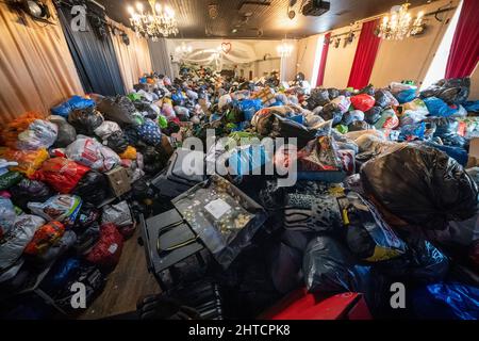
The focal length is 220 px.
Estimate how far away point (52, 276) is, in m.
1.54
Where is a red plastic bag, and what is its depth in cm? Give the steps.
Position in the image: (61, 174)
Edges: (34, 174), (87, 172)
Span in pixels = √((87 - 34)² + (174 - 172)²) = 53 px
True span ≈ 41.0 cm
Depth = focal length · true span / span in pixels = 220 · 41.0 / 53 = 170.2 cm
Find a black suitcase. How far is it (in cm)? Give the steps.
Position in the image: (178, 176)
Edges: (158, 192), (203, 153)
Span in pixels = √((203 - 158)² + (192 - 153)²) = 60 px
True span ≈ 50.9 cm
Depth = focal length · true span / span in pixels = 220 · 50.9 / 60 = 186.6 cm
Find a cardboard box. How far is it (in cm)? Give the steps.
Position in the image: (319, 307)
Edges: (260, 317), (366, 306)
Span in pixels = √((366 - 260)² + (317 - 306)²) = 107 px
True span ≈ 45.2 cm
Depth = focal length · true span / span in pixels = 220 · 45.2 / 107 = 92.9 cm
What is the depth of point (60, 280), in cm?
154.5
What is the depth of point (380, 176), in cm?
116.9
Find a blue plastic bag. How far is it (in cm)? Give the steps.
Position in the image: (452, 152)
Edges: (427, 142), (467, 159)
Span in pixels = √((467 - 427)² + (159 - 142)²) = 43 px
True span ≈ 33.7 cm
Depth = focal length · true span / span in pixels = 220 · 33.7 / 43 = 172.4 cm
